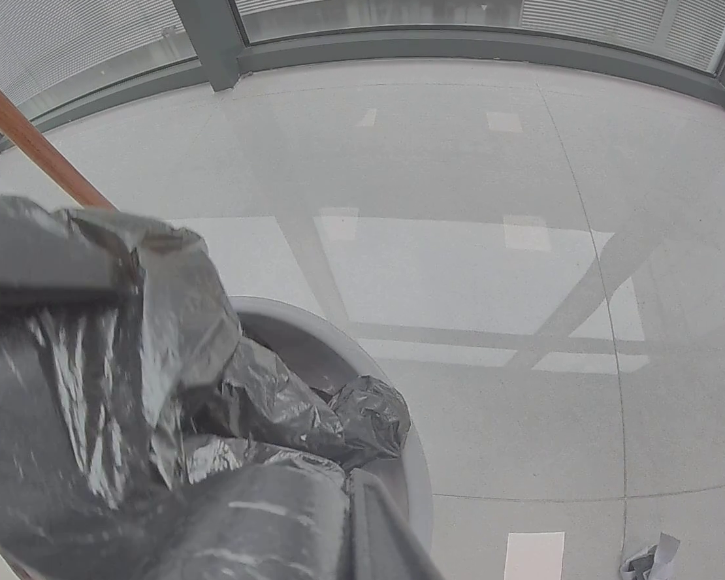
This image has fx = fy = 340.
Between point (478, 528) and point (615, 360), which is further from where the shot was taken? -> point (615, 360)
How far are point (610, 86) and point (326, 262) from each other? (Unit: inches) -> about 29.6 inches
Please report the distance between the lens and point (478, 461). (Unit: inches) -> about 12.3 inches
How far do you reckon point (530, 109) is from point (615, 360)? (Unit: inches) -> about 18.8 inches
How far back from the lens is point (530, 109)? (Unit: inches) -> about 22.1 inches
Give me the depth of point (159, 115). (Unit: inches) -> about 29.1 inches
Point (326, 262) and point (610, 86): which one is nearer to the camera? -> point (326, 262)
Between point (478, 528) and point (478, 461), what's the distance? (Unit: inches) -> about 2.7 inches
